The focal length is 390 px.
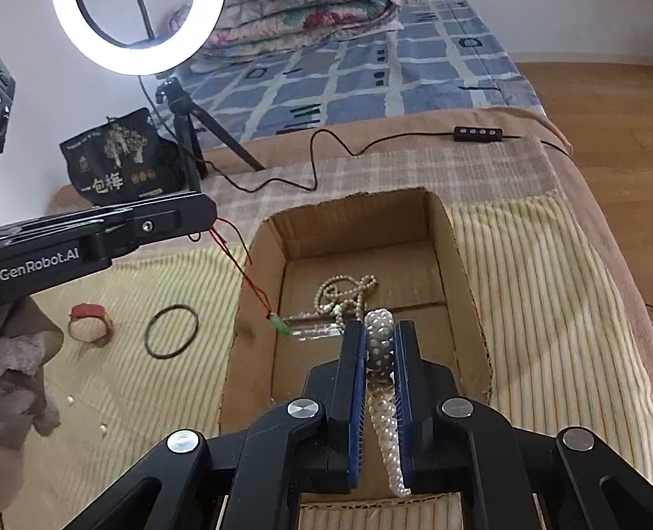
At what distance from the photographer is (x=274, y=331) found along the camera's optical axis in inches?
13.73

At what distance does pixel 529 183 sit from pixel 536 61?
137.2 centimetres

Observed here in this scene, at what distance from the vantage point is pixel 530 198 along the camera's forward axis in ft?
1.233

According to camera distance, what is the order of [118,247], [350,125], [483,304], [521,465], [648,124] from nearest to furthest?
[521,465] < [118,247] < [483,304] < [350,125] < [648,124]

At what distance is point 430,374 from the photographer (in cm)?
9.4

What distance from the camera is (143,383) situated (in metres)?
0.355

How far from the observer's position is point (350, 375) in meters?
0.094

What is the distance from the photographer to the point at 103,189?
23.79 inches

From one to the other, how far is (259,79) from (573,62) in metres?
1.342

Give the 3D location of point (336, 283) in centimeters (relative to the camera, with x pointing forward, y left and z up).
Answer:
(36.9, -0.9, -1.7)

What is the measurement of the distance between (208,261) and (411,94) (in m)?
0.467

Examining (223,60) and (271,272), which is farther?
(223,60)

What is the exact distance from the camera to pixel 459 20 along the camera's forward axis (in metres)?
0.974

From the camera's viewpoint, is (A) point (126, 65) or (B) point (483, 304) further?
(A) point (126, 65)

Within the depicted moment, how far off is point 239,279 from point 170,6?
118.4cm

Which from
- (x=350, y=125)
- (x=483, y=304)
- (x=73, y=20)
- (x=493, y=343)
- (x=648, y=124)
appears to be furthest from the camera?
(x=648, y=124)

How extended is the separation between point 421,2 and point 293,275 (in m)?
1.357

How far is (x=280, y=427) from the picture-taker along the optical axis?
77mm

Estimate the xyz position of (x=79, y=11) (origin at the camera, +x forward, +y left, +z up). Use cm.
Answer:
(34.3, 33.0, 30.4)

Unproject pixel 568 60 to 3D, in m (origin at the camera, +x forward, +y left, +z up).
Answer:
(1.287, -1.034, 0.883)

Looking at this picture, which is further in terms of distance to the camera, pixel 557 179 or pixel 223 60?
pixel 223 60

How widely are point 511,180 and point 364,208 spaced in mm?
191

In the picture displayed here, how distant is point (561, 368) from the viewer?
10.04 inches
